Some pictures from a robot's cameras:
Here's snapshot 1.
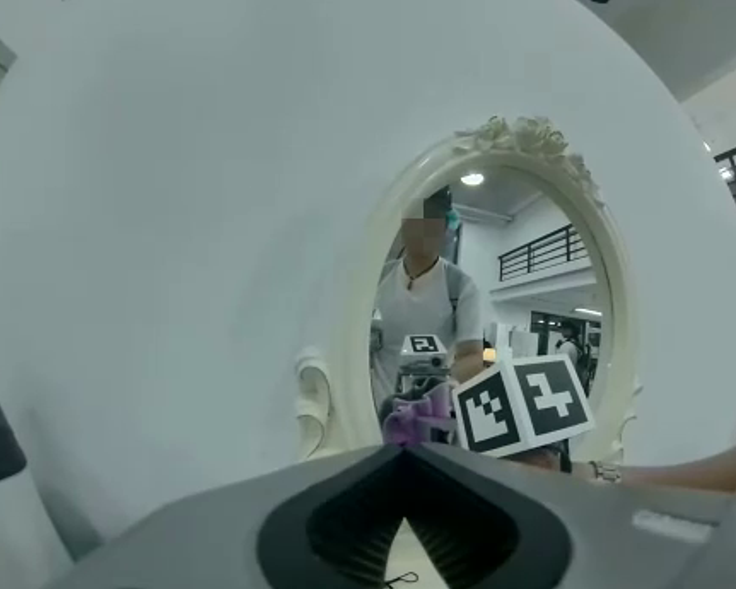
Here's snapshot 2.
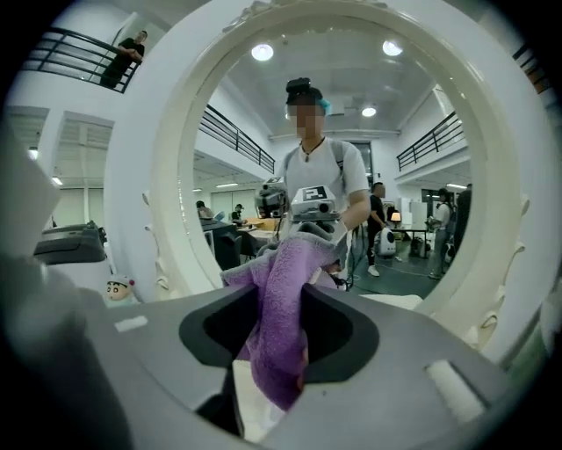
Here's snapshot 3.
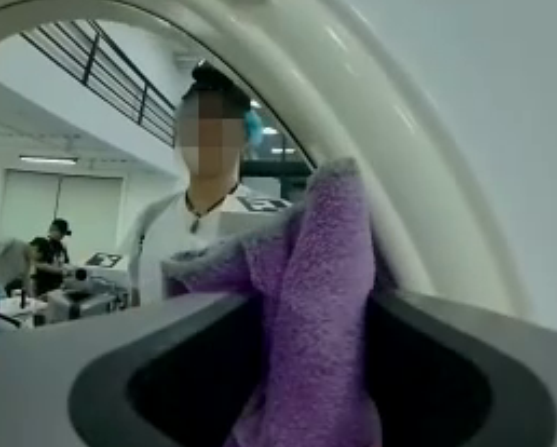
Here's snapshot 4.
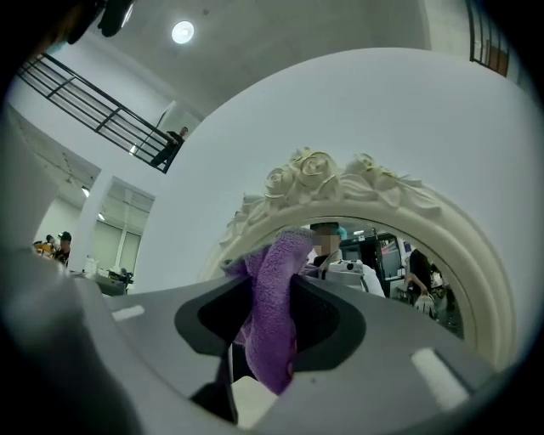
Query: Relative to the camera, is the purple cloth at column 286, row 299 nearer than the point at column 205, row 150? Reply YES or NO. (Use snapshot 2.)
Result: YES
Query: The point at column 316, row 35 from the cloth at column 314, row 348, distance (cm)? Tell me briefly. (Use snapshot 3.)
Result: Just about 11.0 centimeters.
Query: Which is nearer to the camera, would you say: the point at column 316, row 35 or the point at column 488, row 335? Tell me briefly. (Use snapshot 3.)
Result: The point at column 488, row 335, I think.
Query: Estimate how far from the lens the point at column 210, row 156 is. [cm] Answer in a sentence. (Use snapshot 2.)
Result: I'd estimate 268.0 centimeters.
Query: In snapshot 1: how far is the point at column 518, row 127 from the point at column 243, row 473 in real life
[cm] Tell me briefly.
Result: Straight line: 65.6 centimeters.
